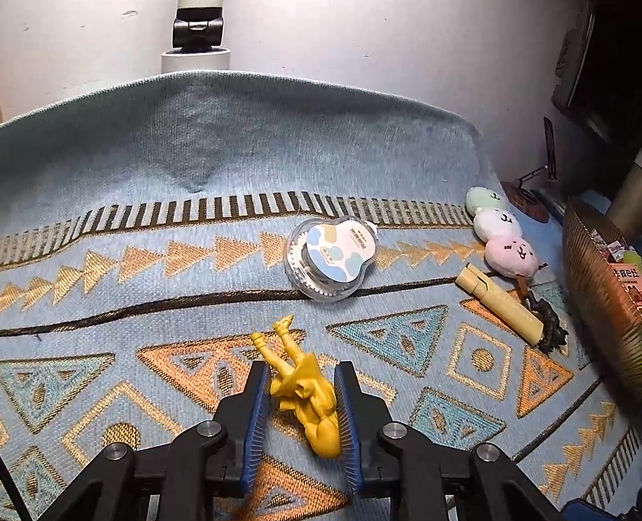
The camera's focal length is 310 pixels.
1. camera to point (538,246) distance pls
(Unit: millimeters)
298
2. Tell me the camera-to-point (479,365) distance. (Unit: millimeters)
164
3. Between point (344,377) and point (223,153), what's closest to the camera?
point (344,377)
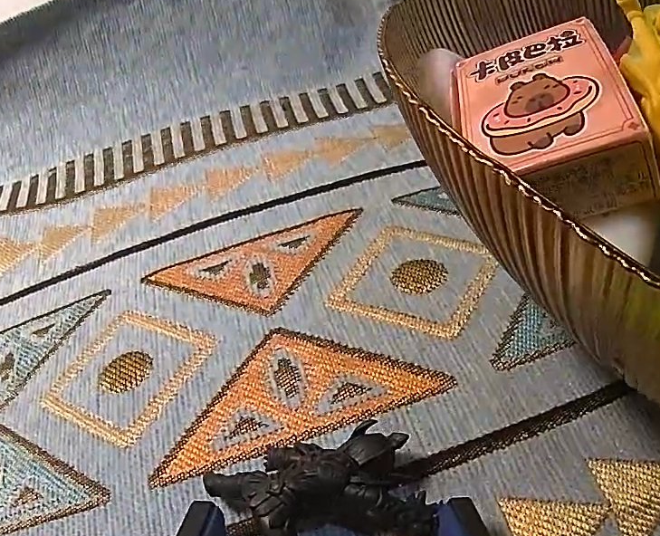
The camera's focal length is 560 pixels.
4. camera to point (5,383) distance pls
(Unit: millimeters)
172
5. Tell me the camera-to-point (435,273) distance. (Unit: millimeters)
183
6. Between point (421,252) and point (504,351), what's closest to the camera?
point (504,351)
